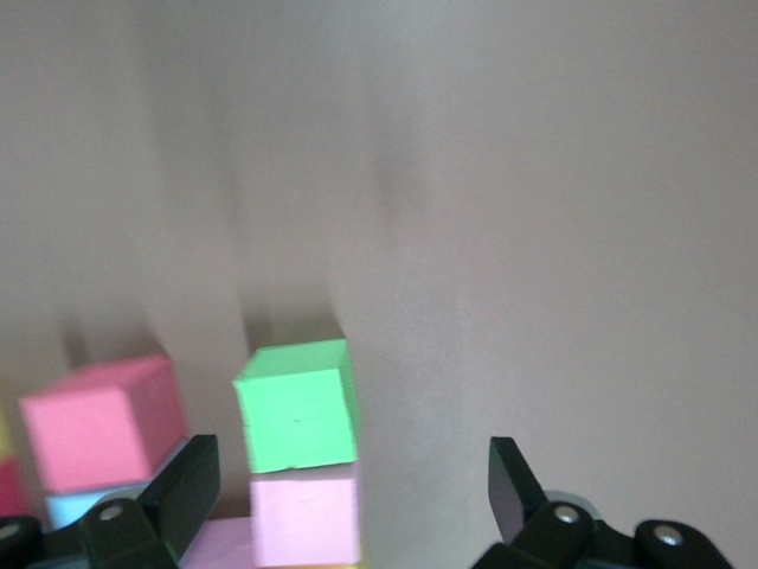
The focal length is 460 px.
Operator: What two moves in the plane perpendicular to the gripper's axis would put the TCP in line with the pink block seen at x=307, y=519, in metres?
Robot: You'd move 0.034 m left and 0.081 m down.
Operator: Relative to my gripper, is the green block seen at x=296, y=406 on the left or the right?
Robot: The answer is left.
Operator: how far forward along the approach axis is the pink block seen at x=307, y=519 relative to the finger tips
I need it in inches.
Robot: 3.7 in along the approach axis.
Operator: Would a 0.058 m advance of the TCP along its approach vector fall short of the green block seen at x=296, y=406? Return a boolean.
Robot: true
